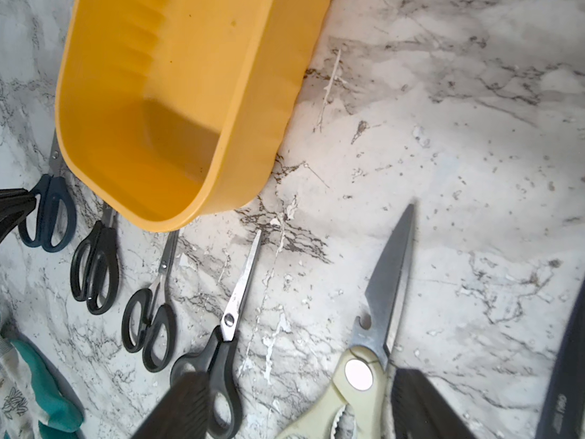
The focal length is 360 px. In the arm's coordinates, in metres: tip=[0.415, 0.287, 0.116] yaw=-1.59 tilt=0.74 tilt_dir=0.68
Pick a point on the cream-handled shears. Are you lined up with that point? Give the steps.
Cream-handled shears: at (352, 404)
Going straight down, the gripper lands at: (392, 310)
Offset right in the picture ≈ -0.022 m
Offset up in the picture ≈ -0.048 m
Picture right, in the arm's axes = (cos(yaw), sin(yaw)) = (cos(-1.59), sin(-1.59)) = (-0.019, -1.000)
Picture up, in the arm's axes = (-sin(yaw), cos(yaw)) = (1.000, -0.019)
Move = offset right × picture right + offset up × picture up = -0.022 × (-0.019, -1.000) + (-0.048) × (1.000, -0.019) = (-0.048, 0.023) m
Target = tip + move = (0.415, 0.287) + (-0.048, 0.023) = (0.367, 0.310) m
Distance to move = √((-0.048)² + 0.023²) = 0.053 m
Lined up (within 0.02 m)? 0.053 ≥ 0.02, so no
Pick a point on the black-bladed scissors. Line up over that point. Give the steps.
Black-bladed scissors: at (566, 371)
Going straight down, the gripper lands at: (392, 310)
Offset right in the picture ≈ 0.071 m
Offset up in the picture ≈ -0.015 m
Picture right, in the arm's axes = (cos(yaw), sin(yaw)) = (cos(-1.59), sin(-1.59)) = (-0.019, -1.000)
Picture up, in the arm's axes = (-sin(yaw), cos(yaw)) = (1.000, -0.019)
Move = offset right × picture right + offset up × picture up = 0.071 × (-0.019, -1.000) + (-0.015) × (1.000, -0.019) = (-0.016, -0.071) m
Target = tip + move = (0.415, 0.287) + (-0.016, -0.071) = (0.399, 0.216) m
Distance to move = √((-0.016)² + (-0.071)²) = 0.073 m
Lined up before the move (within 0.02 m)? 0.073 ≥ 0.02, so no
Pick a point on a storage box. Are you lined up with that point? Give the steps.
Storage box: at (130, 18)
Going straight down, the gripper lands at: (392, 310)
Offset right in the picture ≈ -0.173 m
Offset up in the picture ≈ 0.176 m
Picture right, in the arm's axes = (cos(yaw), sin(yaw)) = (cos(-1.59), sin(-1.59)) = (-0.019, -1.000)
Picture up, in the arm's axes = (-sin(yaw), cos(yaw)) = (1.000, -0.019)
Move = offset right × picture right + offset up × picture up = -0.173 × (-0.019, -1.000) + 0.176 × (1.000, -0.019) = (0.179, 0.170) m
Target = tip + move = (0.415, 0.287) + (0.179, 0.170) = (0.594, 0.457) m
Distance to move = √(0.179² + 0.170²) = 0.247 m
Lined up (within 0.02 m)? 0.247 ≥ 0.02, so no
